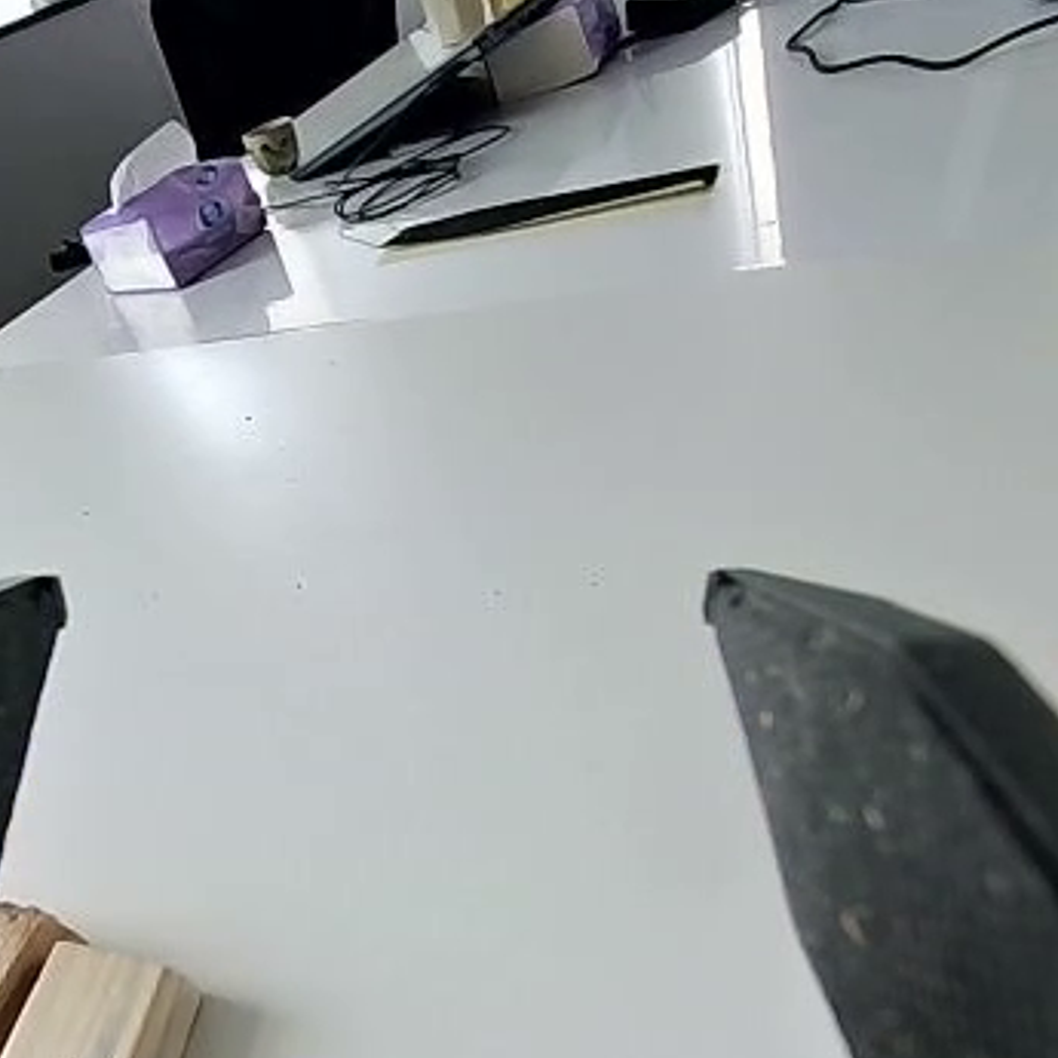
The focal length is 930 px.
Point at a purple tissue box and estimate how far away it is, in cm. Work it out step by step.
Position in the image: (179, 225)
Endpoints: (101, 276), (250, 184)
Size in the image = √((250 − 101)² + (276 − 184)²) = 175 px
Real size ≈ 14.5 cm
Depth = focal length × real size / size in the image = 930 × 14.5 / 175 = 77.1 cm
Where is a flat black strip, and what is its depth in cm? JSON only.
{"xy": [550, 203], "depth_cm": 59.6}
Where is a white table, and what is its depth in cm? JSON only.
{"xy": [464, 464], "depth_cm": 38.5}
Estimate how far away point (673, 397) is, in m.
0.373
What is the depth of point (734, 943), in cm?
19.8
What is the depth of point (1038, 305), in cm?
33.8
